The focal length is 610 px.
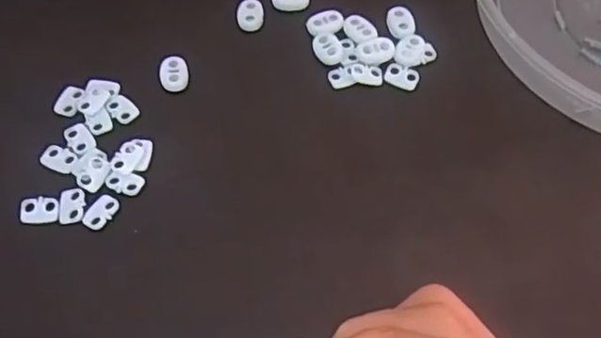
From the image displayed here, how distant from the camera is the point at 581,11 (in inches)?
14.75

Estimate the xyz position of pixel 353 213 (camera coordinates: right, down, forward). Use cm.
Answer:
(2.8, 2.3, 31.7)

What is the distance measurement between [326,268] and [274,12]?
0.162 m

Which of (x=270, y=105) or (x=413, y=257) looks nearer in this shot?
(x=413, y=257)

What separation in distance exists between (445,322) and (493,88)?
0.600ft

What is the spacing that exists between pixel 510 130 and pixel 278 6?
155 millimetres

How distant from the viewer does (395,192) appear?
0.318 metres

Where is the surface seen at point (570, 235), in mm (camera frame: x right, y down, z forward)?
(131, 32, 297)

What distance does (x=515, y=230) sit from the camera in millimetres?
299

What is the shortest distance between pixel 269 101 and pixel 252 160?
38mm

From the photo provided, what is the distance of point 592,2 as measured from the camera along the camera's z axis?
381 millimetres

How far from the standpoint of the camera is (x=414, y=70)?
0.349m

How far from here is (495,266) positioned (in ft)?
0.961

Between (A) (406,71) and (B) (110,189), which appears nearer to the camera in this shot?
(B) (110,189)

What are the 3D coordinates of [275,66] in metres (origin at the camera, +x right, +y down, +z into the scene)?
(-0.015, -0.060, 0.355)

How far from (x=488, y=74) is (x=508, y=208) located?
0.270 feet

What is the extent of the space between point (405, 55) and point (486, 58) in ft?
0.150

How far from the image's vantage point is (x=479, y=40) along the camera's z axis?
35.4 cm

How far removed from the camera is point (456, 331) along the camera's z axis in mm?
191

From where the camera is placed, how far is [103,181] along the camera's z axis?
1.025ft
